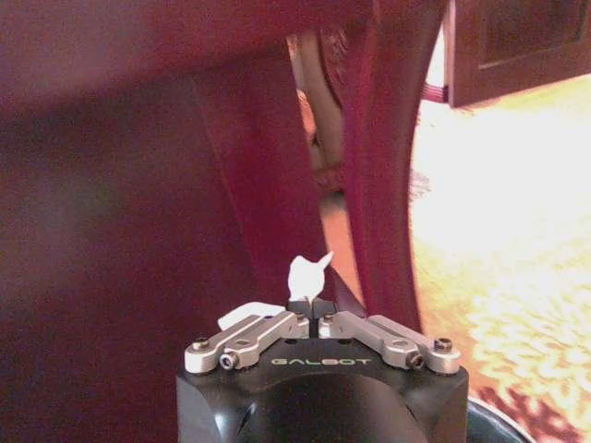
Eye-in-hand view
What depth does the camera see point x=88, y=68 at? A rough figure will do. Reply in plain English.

It's roughly 8 inches from the lens.

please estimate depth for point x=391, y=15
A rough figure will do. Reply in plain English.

Point x=391, y=15 sits about 10 inches away.

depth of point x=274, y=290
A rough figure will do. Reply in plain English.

Around 32 inches.

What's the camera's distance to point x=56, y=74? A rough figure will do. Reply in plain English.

The camera is 8 inches from point x=56, y=74.

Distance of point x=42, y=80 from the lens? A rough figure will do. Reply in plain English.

Looks like 8 inches.

